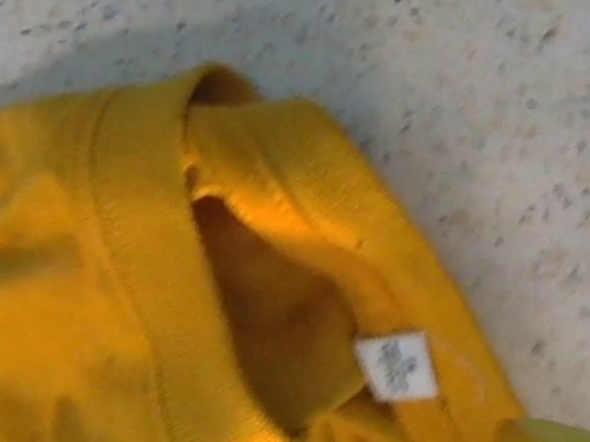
**Next, the distance between the collar @ x=154, y=265 and pixel x=561, y=137.
1. 77.9cm
2. 38.4cm
3. 9.3cm
4. 18.9cm**
3

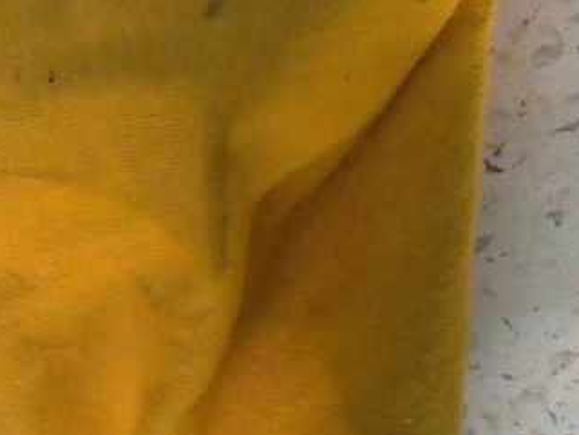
**Next, the distance between pixel x=129, y=6 and the shirt @ x=64, y=158.
1. 2.5cm
2. 4.9cm
3. 9.4cm
4. 1.3cm**
1

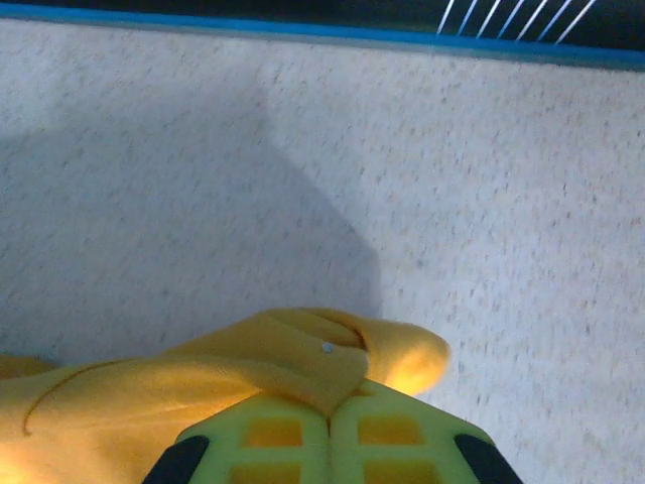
**Next, the distance between pixel x=337, y=77 and pixel x=332, y=103.
1. 7.0cm
2. 5.0cm
3. 3.5cm
4. 2.5cm**
4

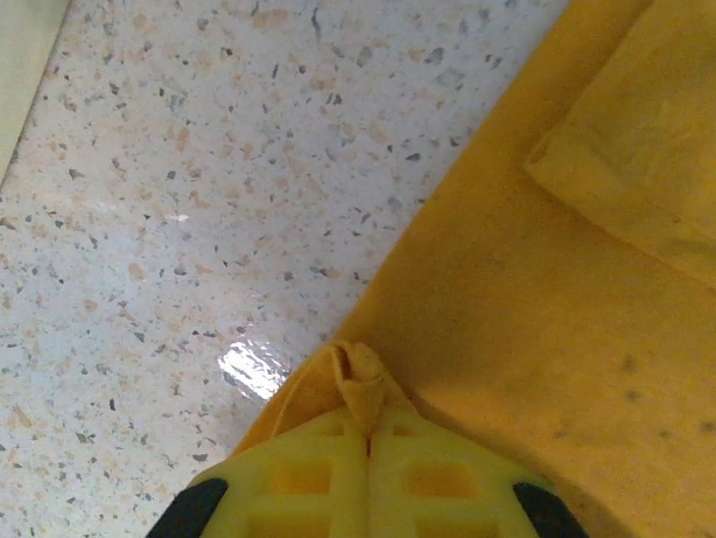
**Next, the distance between the t-shirt @ x=549, y=315 and pixel x=170, y=279.
1. 9.0cm
2. 17.8cm**
1

